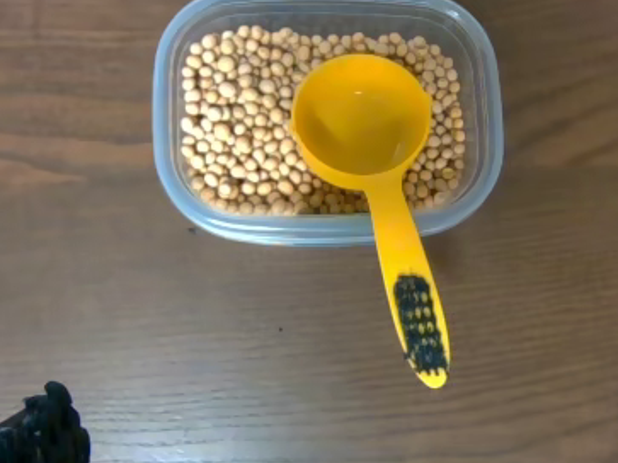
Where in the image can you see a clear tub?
[171, 118]

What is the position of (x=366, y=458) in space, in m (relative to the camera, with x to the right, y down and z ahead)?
(0.033, 0.127, 0.308)

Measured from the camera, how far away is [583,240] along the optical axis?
1.070 ft

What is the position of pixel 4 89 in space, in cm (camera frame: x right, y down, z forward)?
(-17.2, -8.0, 32.1)

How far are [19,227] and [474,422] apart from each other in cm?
27.8

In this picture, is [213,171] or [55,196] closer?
[213,171]

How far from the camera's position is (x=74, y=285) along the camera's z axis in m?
0.312

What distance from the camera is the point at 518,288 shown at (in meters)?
0.322

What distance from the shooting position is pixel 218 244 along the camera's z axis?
0.317 metres

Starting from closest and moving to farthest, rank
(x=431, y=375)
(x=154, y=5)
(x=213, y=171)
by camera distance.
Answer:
1. (x=431, y=375)
2. (x=213, y=171)
3. (x=154, y=5)

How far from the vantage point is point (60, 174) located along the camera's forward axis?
317 millimetres

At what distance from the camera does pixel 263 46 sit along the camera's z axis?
0.274 meters

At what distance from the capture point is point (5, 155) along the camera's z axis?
1.040 ft

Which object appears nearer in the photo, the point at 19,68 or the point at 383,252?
the point at 383,252

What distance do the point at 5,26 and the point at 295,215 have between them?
0.214 m

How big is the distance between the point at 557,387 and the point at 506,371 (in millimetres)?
32

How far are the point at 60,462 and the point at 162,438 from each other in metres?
0.229

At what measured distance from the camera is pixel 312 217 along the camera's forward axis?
0.251 meters

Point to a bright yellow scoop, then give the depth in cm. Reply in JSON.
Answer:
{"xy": [373, 145], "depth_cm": 26.5}
